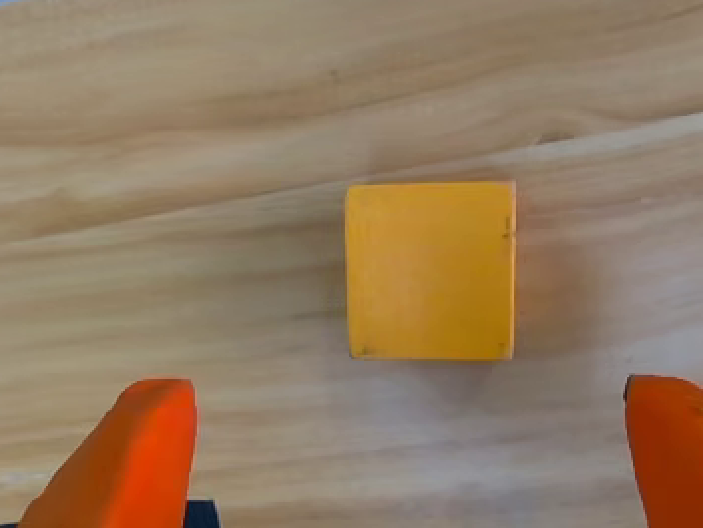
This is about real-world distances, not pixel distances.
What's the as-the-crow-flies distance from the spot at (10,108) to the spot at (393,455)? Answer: 15 centimetres
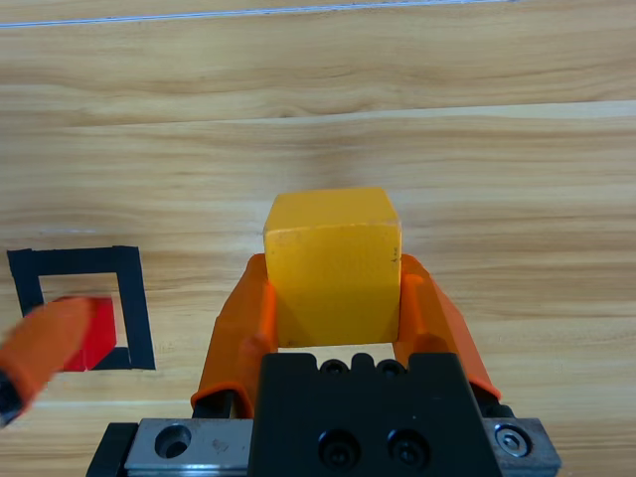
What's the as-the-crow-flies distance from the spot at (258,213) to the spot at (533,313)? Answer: 22 centimetres
